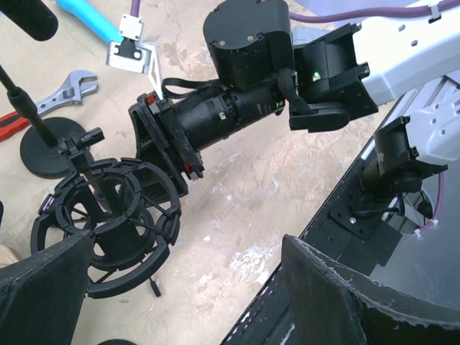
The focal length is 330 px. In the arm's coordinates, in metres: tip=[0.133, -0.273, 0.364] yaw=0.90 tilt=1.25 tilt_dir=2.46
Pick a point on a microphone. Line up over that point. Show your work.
Microphone: pixel (38, 23)
Going straight down, the gripper lands at: (188, 301)
Error right in the picture ≈ -0.174 m
Error up in the picture ≈ 0.277 m
Picture right, in the arm's axes = (cos(yaw), sin(yaw)) = (cos(0.90), sin(0.90)) = (0.622, 0.783)
Picture up, in the arm's axes = (-sin(yaw), cos(yaw)) = (-0.783, 0.622)
Move = error right × picture right + error up × picture up = -0.174 × (0.622, 0.783) + 0.277 × (-0.783, 0.622) = (-0.325, 0.036) m
Goal = tip + move = (0.133, -0.273) + (-0.325, 0.036) = (-0.192, -0.237) m
Length of the move = √((-0.325)² + 0.036²) = 0.327 m
Lined up already (within 0.02 m)? 0.327 ≥ 0.02, so no
